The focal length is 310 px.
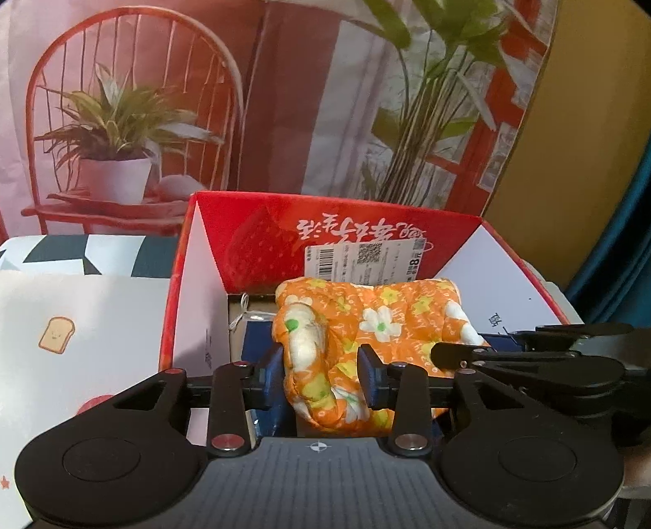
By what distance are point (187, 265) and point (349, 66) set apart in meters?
0.37

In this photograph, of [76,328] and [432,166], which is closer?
[76,328]

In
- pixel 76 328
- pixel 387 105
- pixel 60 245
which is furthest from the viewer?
pixel 387 105

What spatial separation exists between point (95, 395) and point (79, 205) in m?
0.40

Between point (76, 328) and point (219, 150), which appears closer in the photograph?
point (76, 328)

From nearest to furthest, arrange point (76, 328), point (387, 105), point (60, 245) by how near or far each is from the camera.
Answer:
point (76, 328)
point (60, 245)
point (387, 105)

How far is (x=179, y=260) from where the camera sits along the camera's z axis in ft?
0.55

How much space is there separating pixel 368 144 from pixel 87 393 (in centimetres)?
49.2

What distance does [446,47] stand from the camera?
365 millimetres

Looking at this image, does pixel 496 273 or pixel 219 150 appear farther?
pixel 219 150

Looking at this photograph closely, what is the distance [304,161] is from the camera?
0.47 m

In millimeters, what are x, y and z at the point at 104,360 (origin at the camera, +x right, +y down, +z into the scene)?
(-200, 85, 218)

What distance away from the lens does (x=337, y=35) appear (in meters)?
0.34

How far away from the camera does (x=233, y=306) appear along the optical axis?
28.8cm

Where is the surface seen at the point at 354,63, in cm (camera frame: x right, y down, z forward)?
(4.3, -28.8, 37.7)

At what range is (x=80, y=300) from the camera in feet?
0.84

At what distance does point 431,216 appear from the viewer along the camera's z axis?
292mm

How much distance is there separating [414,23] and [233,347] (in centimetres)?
48.3

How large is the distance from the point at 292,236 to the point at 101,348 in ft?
0.69

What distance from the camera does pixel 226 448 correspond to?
55mm

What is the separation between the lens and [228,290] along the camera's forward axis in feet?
0.94

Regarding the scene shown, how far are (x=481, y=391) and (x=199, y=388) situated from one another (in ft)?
0.29

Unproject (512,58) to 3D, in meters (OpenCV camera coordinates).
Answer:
(0.322, -0.358, 0.372)
